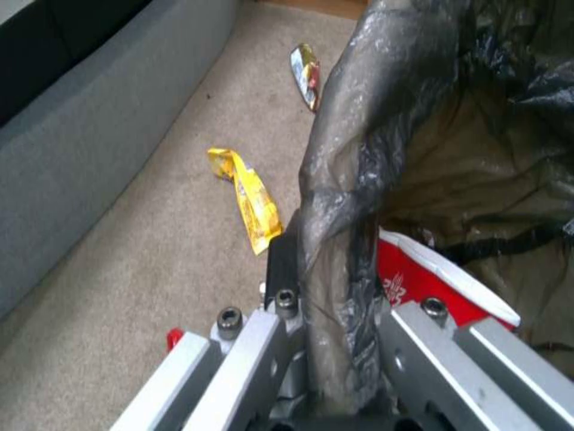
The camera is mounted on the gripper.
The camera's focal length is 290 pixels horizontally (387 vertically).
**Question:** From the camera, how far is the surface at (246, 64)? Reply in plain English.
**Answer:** The distance from the camera to the surface at (246, 64) is 80.6cm.

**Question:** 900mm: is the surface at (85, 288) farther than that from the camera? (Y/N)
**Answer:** N

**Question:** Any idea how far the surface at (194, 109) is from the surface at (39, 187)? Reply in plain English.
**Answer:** As the crow flies, the surface at (194, 109) to the surface at (39, 187) is 35.8cm.

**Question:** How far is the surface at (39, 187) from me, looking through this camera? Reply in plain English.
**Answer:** The surface at (39, 187) lies at roughly 40.6cm from the camera.

